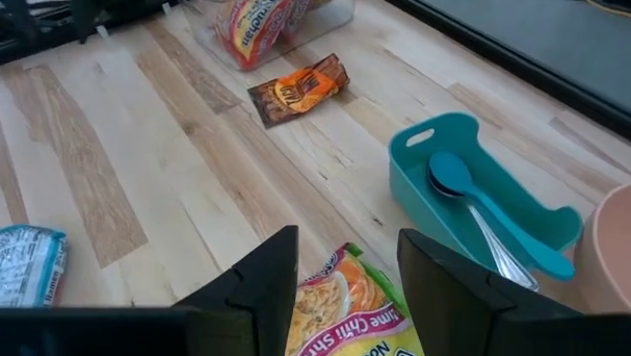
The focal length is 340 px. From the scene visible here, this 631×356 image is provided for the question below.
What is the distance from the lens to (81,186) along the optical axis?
0.366 metres

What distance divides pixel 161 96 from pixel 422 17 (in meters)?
0.411

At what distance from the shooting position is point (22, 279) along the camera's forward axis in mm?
271

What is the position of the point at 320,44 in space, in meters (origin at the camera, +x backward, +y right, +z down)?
(-0.510, 0.008, -0.201)

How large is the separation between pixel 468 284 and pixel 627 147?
0.456m

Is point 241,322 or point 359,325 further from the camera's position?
point 359,325

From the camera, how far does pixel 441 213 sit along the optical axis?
0.333 meters

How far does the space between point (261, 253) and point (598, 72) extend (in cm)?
249.3

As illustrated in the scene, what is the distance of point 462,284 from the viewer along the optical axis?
0.220 feet

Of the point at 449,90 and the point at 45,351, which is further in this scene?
the point at 449,90

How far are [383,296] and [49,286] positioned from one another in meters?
0.276

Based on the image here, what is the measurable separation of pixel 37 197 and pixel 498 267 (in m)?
0.447

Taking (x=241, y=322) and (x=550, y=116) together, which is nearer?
(x=241, y=322)

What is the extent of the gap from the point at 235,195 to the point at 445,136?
22.7 cm

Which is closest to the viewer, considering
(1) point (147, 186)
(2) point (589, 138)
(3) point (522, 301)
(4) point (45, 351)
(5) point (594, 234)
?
(4) point (45, 351)

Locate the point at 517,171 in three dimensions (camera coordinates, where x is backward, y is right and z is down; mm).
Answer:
(-365, 220, -7)

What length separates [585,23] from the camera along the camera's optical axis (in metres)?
2.174

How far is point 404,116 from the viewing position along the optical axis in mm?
418

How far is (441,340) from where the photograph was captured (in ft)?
0.250

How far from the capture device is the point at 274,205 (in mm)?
347

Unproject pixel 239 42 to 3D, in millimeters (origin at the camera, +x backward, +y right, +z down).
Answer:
(-463, -103, -185)

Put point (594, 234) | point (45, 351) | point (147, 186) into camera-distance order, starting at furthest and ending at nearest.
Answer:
point (147, 186) > point (594, 234) > point (45, 351)

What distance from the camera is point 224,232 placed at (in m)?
0.330
